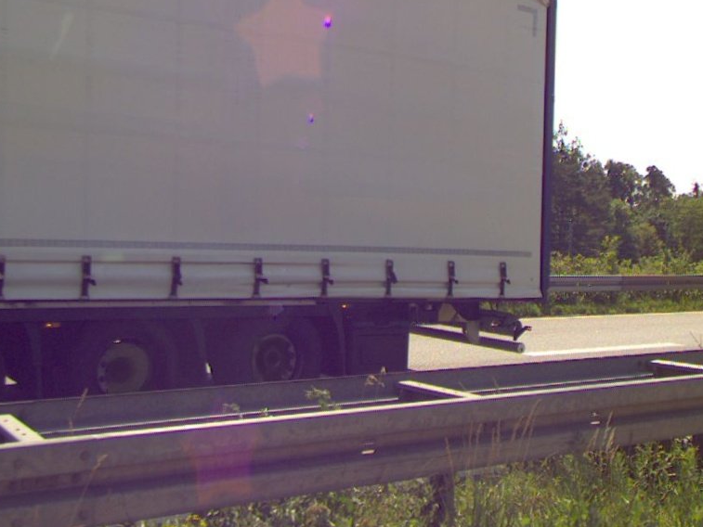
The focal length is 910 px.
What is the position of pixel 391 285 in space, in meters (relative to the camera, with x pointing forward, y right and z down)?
(8.00, 0.34, 0.17)

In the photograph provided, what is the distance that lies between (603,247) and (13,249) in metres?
6.07

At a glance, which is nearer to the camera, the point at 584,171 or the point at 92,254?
the point at 92,254

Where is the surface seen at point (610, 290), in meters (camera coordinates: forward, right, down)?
(9.78, 2.69, 0.27)

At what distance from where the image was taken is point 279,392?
4.34m

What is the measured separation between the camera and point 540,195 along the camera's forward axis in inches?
359

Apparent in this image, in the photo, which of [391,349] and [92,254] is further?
[391,349]

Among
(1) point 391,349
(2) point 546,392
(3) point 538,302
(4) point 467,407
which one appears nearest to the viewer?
(4) point 467,407

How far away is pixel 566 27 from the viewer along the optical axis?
9250mm

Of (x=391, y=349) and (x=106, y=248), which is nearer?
(x=106, y=248)

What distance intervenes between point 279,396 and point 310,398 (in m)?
0.22

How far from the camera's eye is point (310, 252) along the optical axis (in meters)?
7.58

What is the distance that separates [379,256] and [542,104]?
94.9 inches

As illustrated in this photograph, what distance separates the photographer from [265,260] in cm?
734

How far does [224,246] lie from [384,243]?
1542 millimetres

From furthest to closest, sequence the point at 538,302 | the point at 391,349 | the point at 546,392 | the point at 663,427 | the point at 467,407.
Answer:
1. the point at 538,302
2. the point at 391,349
3. the point at 546,392
4. the point at 663,427
5. the point at 467,407

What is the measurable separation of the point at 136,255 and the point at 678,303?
602 inches

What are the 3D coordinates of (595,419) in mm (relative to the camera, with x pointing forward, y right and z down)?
(4542, 1171, 719)

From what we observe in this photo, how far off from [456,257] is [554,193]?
4.32 feet

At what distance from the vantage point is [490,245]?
8.80 meters

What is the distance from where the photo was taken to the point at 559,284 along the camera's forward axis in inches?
368

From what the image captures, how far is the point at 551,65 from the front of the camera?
9.11m

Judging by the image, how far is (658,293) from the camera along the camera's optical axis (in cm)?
2040
